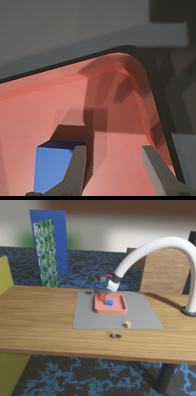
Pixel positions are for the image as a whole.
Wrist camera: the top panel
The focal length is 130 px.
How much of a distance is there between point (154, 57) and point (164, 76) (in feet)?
0.070

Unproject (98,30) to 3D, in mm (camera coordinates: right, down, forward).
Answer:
(1, -71, 135)

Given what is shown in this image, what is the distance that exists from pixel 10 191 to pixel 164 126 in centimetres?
16.7

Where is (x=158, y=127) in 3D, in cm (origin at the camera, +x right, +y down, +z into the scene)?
(4.5, 2.2, 9.7)

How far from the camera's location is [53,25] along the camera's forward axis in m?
0.140

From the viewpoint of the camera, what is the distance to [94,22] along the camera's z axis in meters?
0.136

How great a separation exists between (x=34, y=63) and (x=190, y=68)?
0.159 meters

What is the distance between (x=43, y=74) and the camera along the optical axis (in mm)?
108

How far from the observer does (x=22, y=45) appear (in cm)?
14.1

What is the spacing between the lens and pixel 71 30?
5.41 inches

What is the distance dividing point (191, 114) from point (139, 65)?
7.1 cm

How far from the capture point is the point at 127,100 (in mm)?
124

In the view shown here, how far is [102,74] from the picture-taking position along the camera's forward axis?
12.8cm

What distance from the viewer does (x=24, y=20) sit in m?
0.143

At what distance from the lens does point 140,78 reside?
0.101m

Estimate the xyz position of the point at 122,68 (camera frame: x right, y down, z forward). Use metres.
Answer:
(0.022, -0.027, 0.115)
